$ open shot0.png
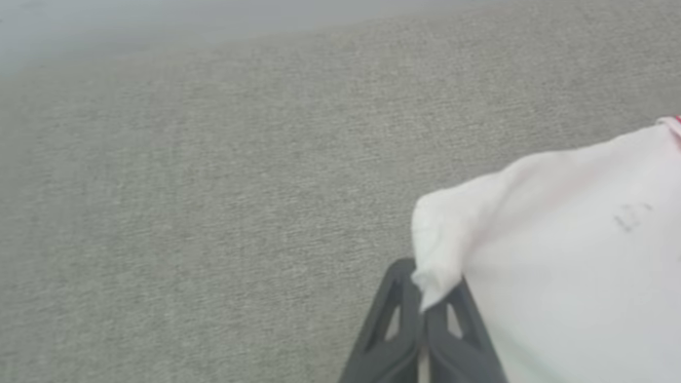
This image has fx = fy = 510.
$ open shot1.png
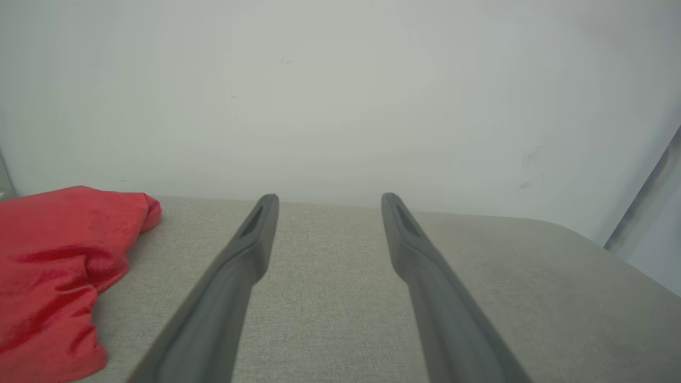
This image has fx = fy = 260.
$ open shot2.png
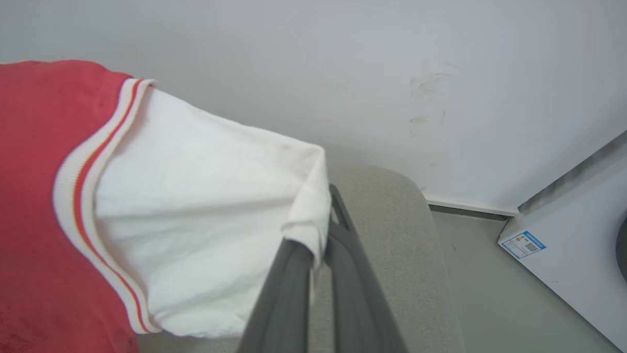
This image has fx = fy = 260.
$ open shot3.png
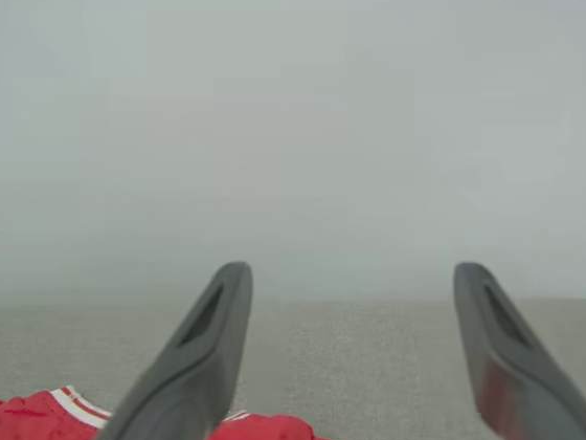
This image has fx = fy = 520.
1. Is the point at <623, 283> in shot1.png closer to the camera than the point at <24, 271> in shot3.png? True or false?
True.
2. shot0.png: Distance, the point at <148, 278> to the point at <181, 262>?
About 1.4 centimetres.
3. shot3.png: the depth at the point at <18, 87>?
About 63.3 centimetres.
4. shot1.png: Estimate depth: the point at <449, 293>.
About 6.3 centimetres.
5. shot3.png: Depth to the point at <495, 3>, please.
About 53.1 centimetres.
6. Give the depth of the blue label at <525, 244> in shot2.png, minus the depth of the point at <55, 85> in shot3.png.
17.2 centimetres.
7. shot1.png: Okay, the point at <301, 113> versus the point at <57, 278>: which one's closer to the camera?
The point at <57, 278>.
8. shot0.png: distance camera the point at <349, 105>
About 25.3 centimetres.
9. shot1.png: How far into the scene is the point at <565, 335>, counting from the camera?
About 28.7 centimetres.
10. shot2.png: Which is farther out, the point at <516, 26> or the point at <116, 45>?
The point at <116, 45>.
